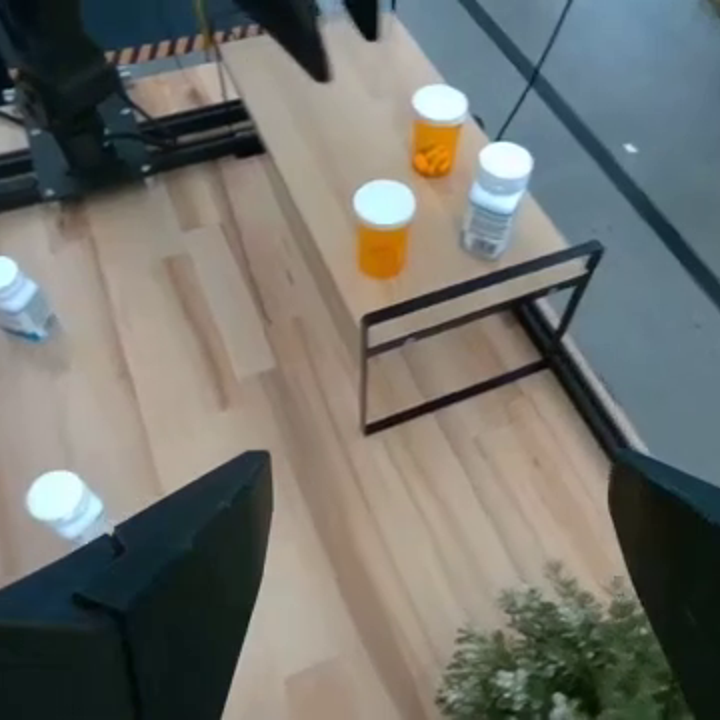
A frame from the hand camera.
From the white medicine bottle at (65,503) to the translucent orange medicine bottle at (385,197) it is 325 mm.
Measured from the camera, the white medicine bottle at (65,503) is 476 mm away.
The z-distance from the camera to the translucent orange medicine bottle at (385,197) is 476 mm.
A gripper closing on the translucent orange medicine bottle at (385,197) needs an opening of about 36 mm.
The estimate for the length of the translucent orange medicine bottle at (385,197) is 74 mm.
